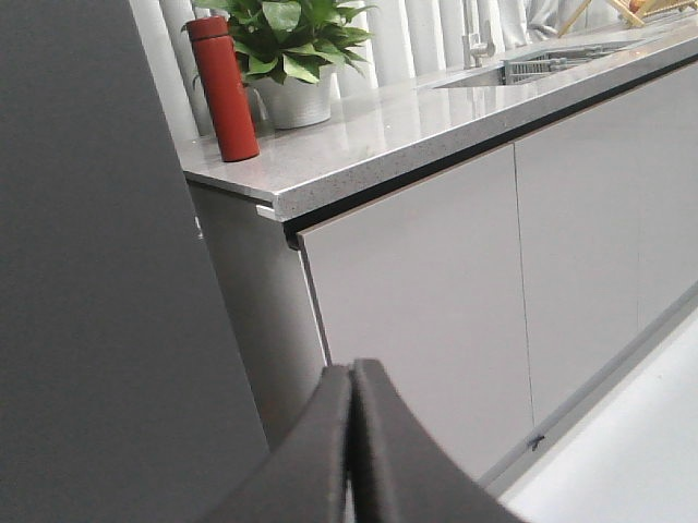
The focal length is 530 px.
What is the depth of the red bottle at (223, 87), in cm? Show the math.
Real span ≈ 6.4 cm
Edge pixels: (205, 93), (241, 83)
Span in the image = √((241 - 205)² + (93 - 83)²) = 37 px
Depth = focal length · real span / span in the image = 530 · 6.4 / 37 = 91.7 cm
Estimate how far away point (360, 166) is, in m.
0.78
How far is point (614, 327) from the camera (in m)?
1.46
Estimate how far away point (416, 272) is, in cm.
92.6
